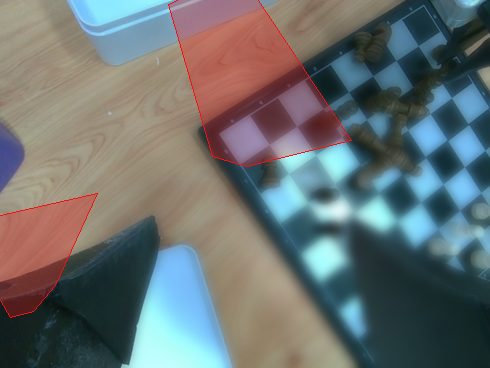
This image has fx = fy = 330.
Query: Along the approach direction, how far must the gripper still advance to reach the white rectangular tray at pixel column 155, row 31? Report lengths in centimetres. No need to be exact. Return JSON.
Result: {"estimate_cm": 19}
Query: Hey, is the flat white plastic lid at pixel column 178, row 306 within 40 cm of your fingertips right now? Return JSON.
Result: {"estimate": true}
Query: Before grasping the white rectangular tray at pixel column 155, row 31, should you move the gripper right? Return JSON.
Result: {"estimate": false}
